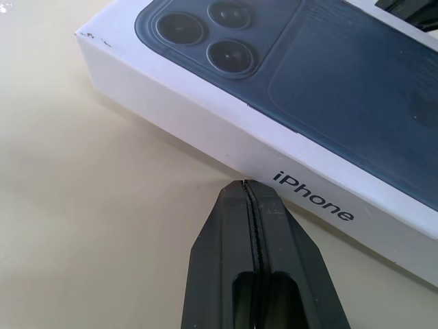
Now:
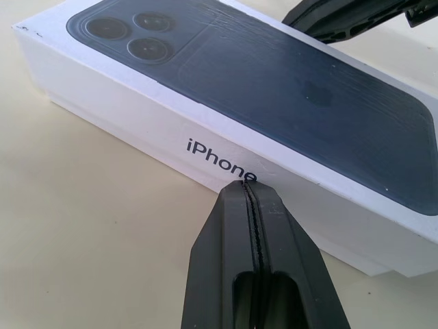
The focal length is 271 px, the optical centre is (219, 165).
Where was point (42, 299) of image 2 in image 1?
[123, 272]
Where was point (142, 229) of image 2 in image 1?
hidden
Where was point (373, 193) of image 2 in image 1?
out of view
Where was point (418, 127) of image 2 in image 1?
out of view
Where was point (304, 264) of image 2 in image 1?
on the gripper
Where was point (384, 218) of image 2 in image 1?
out of view
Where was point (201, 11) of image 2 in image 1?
out of view
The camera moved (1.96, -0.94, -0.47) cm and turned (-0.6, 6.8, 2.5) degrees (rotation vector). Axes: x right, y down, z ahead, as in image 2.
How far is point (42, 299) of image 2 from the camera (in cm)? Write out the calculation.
Same point in image 1: (123, 272)
Lens distortion: small
With the camera's turn undone = (123, 272) rotated by (0.6, -6.8, -2.5) degrees = (91, 279)
Parallax in x = 91 − 42 = 49 px
Pixels from centre = 91 − 219 = -128 px
Depth = (focal length × move right − pixels from centre × move ahead) ÷ parallax = (271 × 1.96 − (-128) × (-0.47)) ÷ 49 = (531.16 − 60.16) ÷ 49 = 471 ÷ 49 = 9.6 cm
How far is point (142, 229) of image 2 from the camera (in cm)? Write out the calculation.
Same point in image 1: hidden, so can't triangulate
Depth by eye ≈ 11.0 cm
